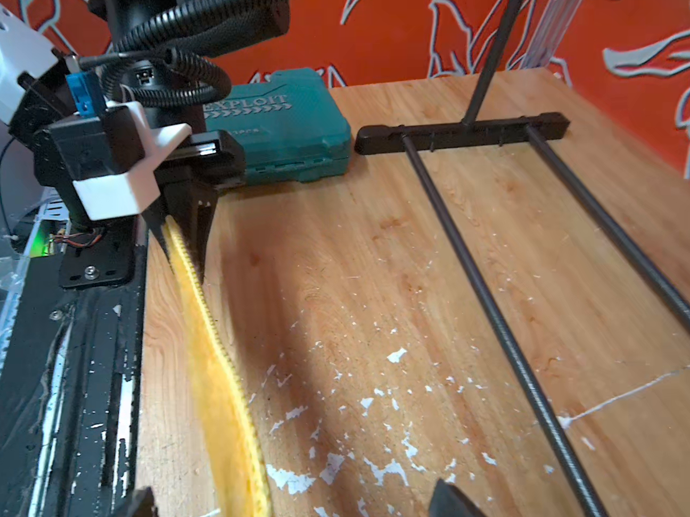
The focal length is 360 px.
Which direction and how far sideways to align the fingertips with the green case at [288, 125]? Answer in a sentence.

The lateral shift required before the jaws line up with the green case at [288, 125] is 1.0cm to the left.

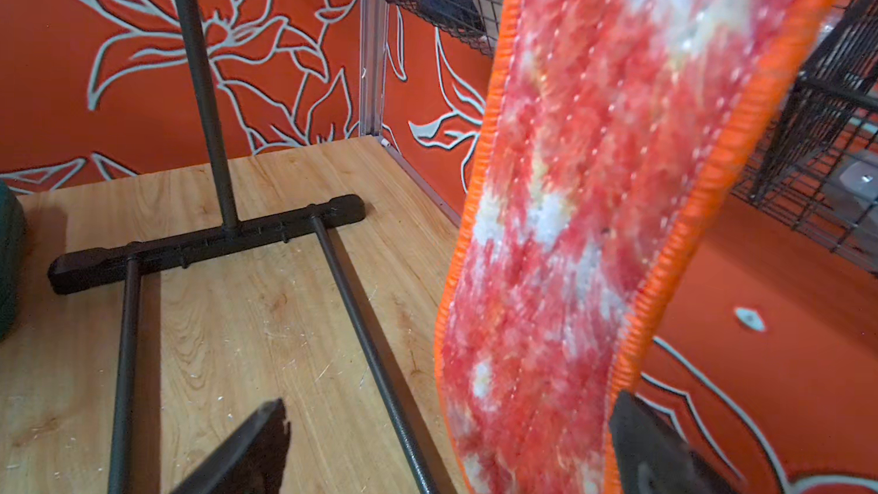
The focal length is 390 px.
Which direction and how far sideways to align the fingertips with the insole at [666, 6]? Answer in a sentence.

The lateral shift required before the jaws line up with the insole at [666, 6] is 5.5cm to the right.

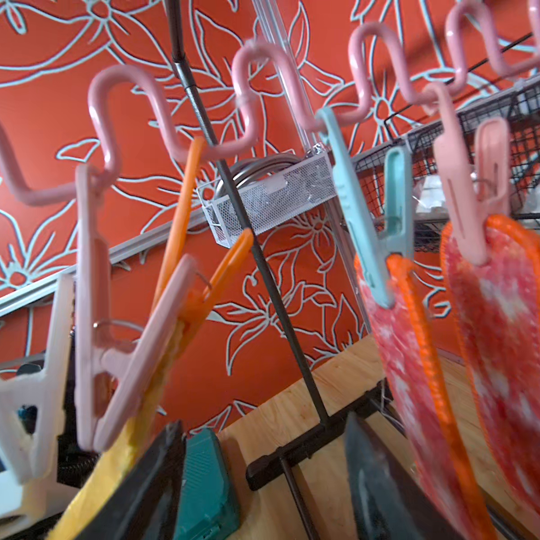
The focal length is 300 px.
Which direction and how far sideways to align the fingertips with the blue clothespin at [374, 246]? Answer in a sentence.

The lateral shift required before the jaws line up with the blue clothespin at [374, 246] is 4.0cm to the right.

